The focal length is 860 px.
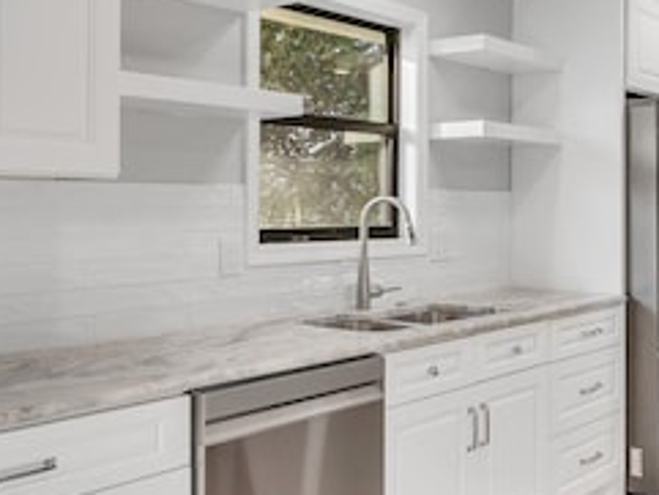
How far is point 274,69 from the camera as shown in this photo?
3258 mm

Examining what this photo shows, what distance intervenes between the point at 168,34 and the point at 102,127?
0.62m

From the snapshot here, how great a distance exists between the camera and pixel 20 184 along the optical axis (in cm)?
256

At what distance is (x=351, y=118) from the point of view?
11.5 ft

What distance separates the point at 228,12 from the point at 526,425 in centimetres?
184

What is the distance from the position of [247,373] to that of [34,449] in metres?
0.52

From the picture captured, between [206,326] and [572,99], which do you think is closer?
[206,326]

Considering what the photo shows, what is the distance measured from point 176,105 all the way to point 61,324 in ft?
2.27

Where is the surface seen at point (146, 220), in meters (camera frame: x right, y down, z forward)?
(-0.53, -0.09, 2.81)

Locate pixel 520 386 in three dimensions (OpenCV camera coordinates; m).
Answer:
(0.73, 0.53, 3.21)

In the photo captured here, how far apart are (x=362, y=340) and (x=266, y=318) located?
55 centimetres

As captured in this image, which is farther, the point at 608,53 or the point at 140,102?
the point at 608,53

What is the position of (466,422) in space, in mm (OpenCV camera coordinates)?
(481, 603, 2985)

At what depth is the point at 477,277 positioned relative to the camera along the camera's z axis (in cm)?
395

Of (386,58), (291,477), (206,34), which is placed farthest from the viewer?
(386,58)

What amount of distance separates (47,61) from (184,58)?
0.69 meters

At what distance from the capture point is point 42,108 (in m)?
2.26

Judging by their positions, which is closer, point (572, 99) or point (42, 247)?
point (42, 247)

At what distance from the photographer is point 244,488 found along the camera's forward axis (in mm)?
2329

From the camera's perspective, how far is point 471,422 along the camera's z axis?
9.87 feet

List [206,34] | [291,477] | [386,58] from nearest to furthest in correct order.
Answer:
[291,477]
[206,34]
[386,58]

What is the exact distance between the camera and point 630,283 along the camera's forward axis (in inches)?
148

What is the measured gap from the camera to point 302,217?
3.36 m
